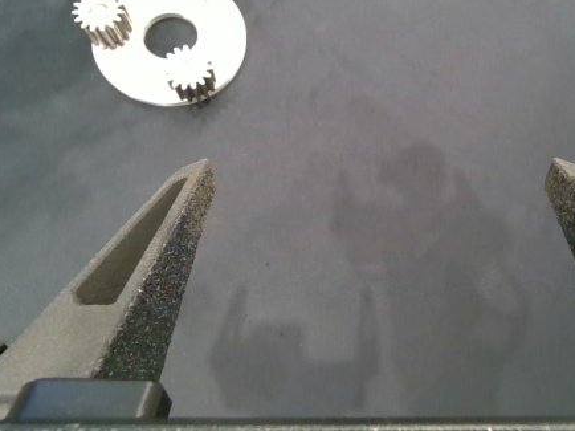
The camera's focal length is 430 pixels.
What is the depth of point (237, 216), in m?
0.373
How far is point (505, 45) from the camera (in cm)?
45.3
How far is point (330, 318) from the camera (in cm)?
36.0
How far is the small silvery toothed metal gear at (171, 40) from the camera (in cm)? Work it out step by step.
True size ≈ 13.9 cm
Edge pixels: (95, 61), (242, 22)
Size in pixels = √((242 - 95)² + (61 - 22)²) = 152 px
Distance = focal length · true size / size in pixels = 430 · 13.9 / 152 = 39.3 cm
